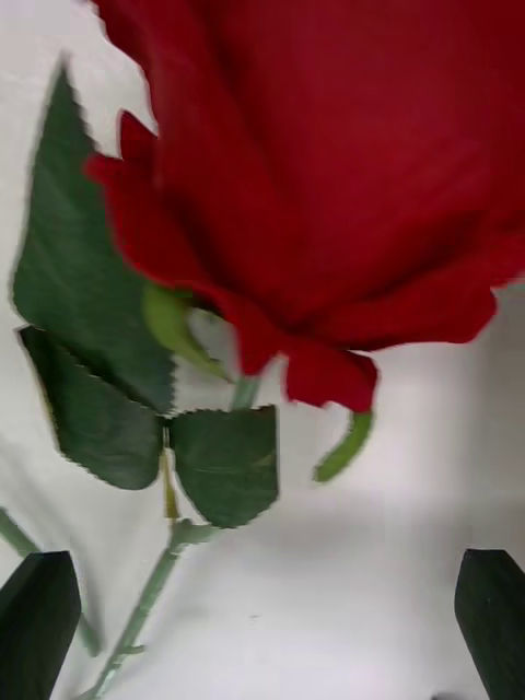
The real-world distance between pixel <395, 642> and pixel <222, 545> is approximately 78 mm.
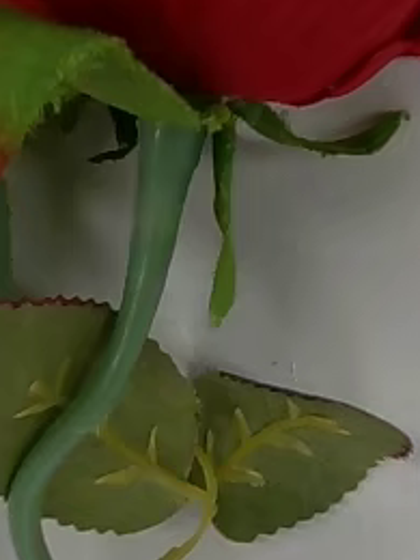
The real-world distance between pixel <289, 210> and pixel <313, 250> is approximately 8 mm.
